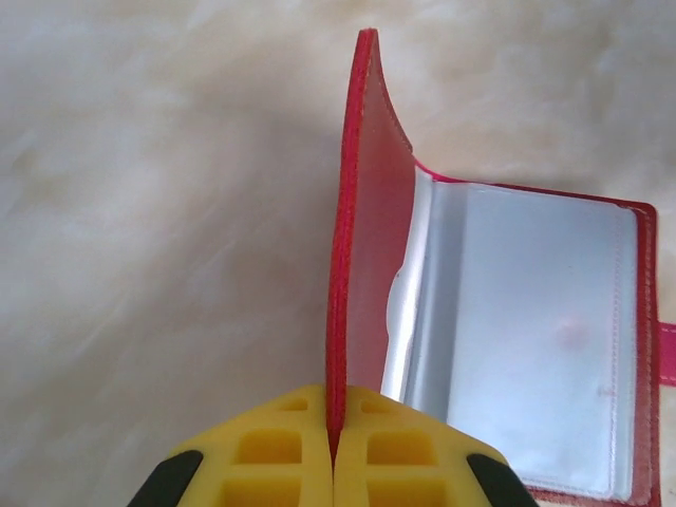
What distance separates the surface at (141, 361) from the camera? 4.8 in
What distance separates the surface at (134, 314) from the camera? 4.9 in
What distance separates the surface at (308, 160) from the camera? 5.8 in
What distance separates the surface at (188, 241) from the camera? 5.2 in
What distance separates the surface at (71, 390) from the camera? 4.6 in
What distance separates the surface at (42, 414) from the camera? 4.5 in
